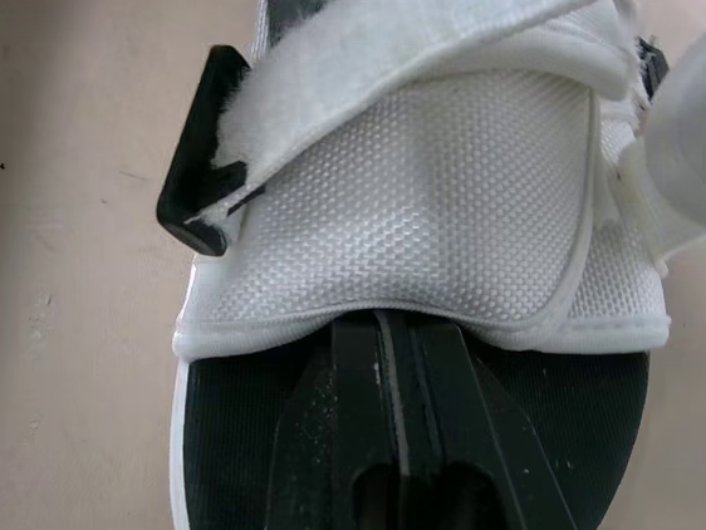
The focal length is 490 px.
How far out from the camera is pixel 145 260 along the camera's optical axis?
0.384 ft

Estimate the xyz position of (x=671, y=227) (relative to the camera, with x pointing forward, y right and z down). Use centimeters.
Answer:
(9.7, 6.3, -0.7)

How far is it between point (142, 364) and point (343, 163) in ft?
0.214

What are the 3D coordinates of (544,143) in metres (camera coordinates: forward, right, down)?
(0.088, 0.034, -0.022)

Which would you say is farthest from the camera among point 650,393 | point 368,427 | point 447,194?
point 650,393

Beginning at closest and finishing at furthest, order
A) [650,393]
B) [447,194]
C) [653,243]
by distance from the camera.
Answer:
1. [447,194]
2. [653,243]
3. [650,393]

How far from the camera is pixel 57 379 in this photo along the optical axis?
103mm

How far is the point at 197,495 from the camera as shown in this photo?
3.26 inches

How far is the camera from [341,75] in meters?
0.066

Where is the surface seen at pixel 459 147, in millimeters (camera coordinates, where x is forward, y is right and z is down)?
(81, 17, -19)

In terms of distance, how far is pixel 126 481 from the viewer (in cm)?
9.6

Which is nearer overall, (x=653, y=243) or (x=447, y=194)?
(x=447, y=194)

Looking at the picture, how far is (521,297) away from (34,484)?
0.325 feet

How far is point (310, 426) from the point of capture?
63 mm

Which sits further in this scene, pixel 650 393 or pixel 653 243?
pixel 650 393

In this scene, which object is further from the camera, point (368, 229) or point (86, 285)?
point (86, 285)

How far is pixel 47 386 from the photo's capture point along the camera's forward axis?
0.335ft

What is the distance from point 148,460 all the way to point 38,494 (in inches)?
0.83

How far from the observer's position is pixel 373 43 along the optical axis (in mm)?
64

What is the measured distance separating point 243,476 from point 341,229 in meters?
0.045

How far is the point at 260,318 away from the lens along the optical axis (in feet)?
0.259

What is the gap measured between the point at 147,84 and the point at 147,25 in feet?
0.081

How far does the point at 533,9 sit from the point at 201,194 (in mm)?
50
